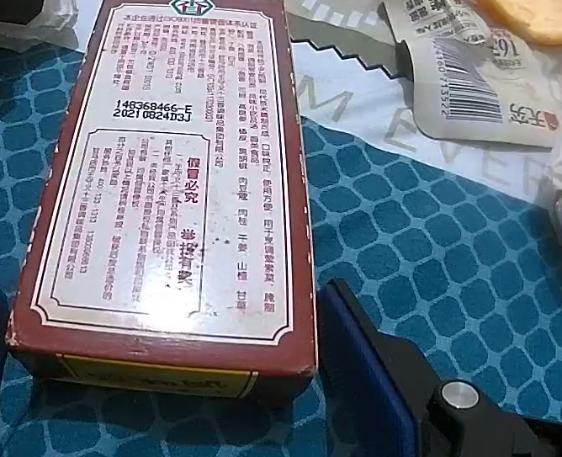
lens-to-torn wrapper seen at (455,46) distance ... 18.1 cm
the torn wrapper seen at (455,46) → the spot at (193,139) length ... 11.7 cm
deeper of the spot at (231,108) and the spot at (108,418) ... the spot at (231,108)
